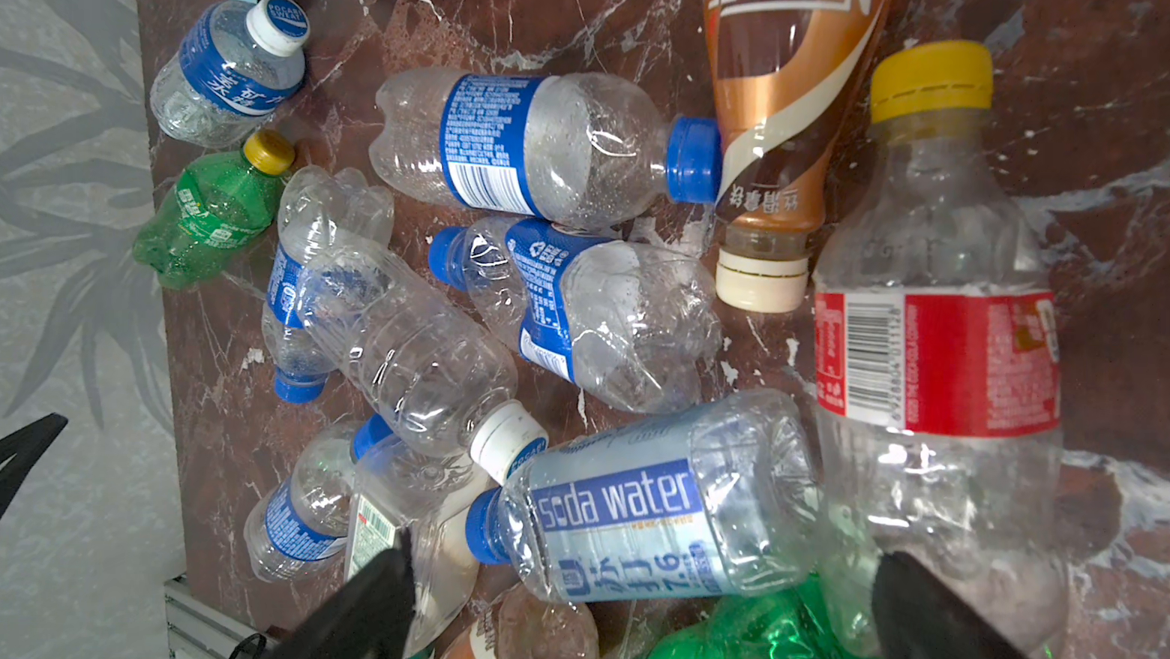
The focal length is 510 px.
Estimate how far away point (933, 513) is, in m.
0.12
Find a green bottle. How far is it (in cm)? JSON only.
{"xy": [217, 209], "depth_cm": 38.8}
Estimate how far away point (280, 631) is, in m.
0.45
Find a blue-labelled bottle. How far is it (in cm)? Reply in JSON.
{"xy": [673, 507], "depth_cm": 16.4}
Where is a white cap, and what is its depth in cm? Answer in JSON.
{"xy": [277, 25], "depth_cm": 33.2}
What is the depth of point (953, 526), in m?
0.12
